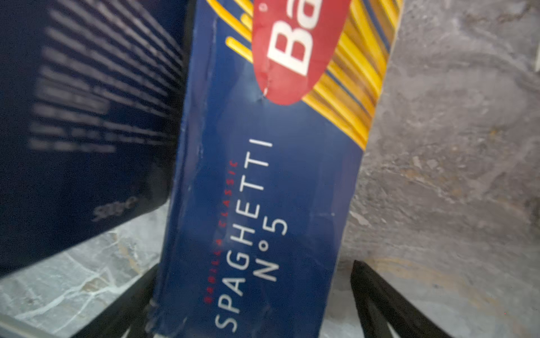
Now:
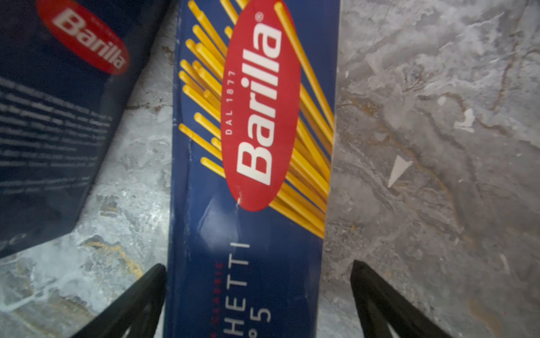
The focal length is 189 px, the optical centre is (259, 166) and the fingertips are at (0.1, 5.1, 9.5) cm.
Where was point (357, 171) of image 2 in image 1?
[489, 61]
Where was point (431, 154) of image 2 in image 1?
out of view
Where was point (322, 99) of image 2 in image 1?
out of view
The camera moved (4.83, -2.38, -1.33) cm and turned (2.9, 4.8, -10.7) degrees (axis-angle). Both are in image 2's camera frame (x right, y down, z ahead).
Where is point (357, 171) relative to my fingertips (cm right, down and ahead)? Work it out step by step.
In image 1: (489, 61)
Lens distortion: small
Corrected for the turn = (489, 61) rotated by (-2.9, -4.8, 10.7) degrees = (462, 120)
Shift in x = 462 - 357 = 105 px
Pixels from centre = 462 - 259 = 203 px
Depth = (focal length * move right - pixels from centre * move ahead) / shift = (189 * 4.83 - 203 * (-1.33)) / 105 = (912.87 - (-269.99)) / 105 = 1182.86 / 105 = 11.3 cm
Right of the camera = (x - centre x) * depth / focal length = (357 - 259) * 11.3 / 189 = 5.9 cm
Down from the camera = (y - centre y) * depth / focal length = (171 - 166) * 11.3 / 189 = 0.3 cm
Offset = (right, down, depth) - fingertips = (5.9, 0.3, 11.3) - (0.1, 5.1, 9.5) = (5.8, -4.8, 1.8) cm
Would the fingertips close on that exact spot? no
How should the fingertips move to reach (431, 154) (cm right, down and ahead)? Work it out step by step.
In image 1: out of view, so can't triangulate
Depth ≈ 11.3 cm
Right of the camera = (x - centre x) * depth / focal length = (431 - 259) * 11.3 / 189 = 10.3 cm
Down from the camera = (y - centre y) * depth / focal length = (154 - 166) * 11.3 / 189 = -0.7 cm
Offset = (right, down, depth) - fingertips = (10.3, -0.7, 11.3) - (0.1, 5.1, 9.5) = (10.2, -5.8, 1.8) cm
Would the fingertips close on that exact spot? no
